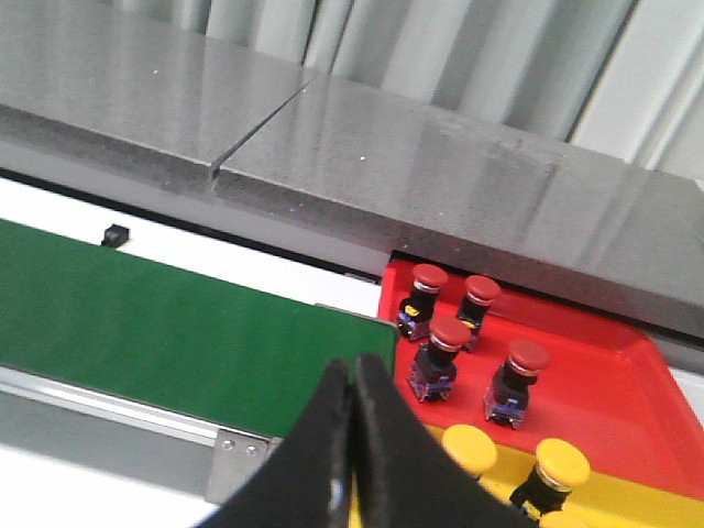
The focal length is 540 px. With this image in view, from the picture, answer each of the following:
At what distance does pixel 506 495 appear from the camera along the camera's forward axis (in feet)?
1.419

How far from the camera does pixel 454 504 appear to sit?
6.4 cm

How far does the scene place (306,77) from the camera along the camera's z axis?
109.2 centimetres

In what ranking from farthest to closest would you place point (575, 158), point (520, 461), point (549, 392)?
point (575, 158) → point (549, 392) → point (520, 461)

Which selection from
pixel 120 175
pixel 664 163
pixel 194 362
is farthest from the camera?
pixel 664 163

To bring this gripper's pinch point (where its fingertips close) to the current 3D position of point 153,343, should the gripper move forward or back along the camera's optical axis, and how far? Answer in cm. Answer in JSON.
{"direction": "forward", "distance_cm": 26.9}

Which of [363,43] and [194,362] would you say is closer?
[194,362]

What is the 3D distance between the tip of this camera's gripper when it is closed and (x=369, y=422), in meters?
0.031

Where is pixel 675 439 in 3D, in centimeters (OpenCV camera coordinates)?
(31.2, 17.9, 52.1)

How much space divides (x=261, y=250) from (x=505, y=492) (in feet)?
1.256

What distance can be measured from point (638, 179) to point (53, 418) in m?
1.049

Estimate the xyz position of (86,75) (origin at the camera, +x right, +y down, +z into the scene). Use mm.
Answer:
(-365, -245, 760)

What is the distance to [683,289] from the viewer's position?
63.5cm

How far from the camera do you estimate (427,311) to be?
0.563 metres

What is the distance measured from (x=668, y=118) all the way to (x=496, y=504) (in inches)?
49.29

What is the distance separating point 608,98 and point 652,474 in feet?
2.816

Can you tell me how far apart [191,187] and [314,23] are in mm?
679

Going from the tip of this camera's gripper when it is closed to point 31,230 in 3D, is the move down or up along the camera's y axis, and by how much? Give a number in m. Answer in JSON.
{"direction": "up", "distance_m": 0.050}

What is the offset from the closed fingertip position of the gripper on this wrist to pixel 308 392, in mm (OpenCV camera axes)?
(-31, 68, 267)

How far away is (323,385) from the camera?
0.326 feet

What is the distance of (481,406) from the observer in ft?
1.678

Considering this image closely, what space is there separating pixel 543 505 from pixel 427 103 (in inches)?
36.81

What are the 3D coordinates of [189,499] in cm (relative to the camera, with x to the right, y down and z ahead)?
(-10.7, 16.8, 36.9)

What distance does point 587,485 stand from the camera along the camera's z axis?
43.6 centimetres

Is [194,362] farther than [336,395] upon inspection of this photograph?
Yes

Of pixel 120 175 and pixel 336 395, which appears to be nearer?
pixel 336 395

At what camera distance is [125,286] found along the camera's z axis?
431 millimetres
